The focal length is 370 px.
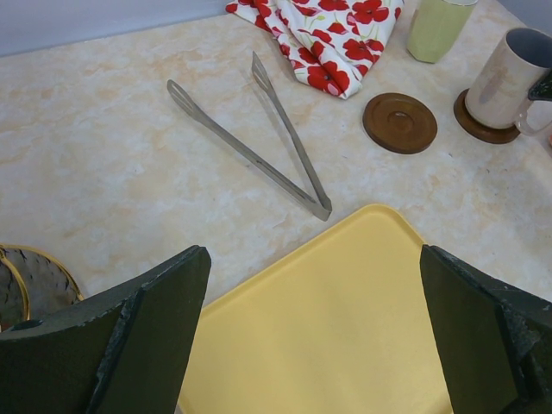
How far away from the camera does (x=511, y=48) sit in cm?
48.3

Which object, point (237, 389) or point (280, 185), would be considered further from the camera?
point (280, 185)

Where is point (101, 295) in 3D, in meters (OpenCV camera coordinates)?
(-0.043, 0.022, 0.095)

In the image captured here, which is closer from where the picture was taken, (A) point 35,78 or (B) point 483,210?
(B) point 483,210

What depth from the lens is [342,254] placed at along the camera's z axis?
42.3 centimetres

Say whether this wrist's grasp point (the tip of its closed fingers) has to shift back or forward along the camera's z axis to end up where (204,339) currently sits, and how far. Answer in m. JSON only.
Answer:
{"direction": "forward", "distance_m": 0.223}

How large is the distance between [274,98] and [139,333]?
48.6 centimetres

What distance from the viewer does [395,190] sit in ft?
1.558

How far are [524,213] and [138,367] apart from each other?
1.724 ft

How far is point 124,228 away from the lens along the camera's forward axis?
0.430m

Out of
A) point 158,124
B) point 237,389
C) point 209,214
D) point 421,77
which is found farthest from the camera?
point 421,77

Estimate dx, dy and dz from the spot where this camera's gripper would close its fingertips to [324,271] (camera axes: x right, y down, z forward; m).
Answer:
(0.040, 0.052, 0.263)

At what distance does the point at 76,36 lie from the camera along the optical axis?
59.5 cm

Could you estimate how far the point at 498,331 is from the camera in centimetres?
8.4

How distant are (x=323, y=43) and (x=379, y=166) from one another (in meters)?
0.209

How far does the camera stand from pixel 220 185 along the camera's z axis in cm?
46.4

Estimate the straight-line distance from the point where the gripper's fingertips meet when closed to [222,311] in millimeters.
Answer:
260

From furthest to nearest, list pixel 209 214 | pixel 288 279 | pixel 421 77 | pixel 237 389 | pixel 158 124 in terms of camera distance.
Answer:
pixel 421 77 > pixel 158 124 > pixel 209 214 > pixel 288 279 > pixel 237 389

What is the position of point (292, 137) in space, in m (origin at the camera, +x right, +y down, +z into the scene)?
(0.024, -0.093, 0.501)

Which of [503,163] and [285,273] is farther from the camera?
[503,163]

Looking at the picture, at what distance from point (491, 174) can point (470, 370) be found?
1.571ft

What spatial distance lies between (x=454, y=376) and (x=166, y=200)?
39.2cm

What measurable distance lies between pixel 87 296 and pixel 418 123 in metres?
0.470

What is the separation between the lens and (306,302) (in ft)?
1.290

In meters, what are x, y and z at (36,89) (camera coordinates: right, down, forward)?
(-0.318, -0.157, 0.528)

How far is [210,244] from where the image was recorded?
425 millimetres

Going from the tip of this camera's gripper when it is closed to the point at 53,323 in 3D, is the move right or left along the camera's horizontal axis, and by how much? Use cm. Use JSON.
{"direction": "left", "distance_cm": 5.9}
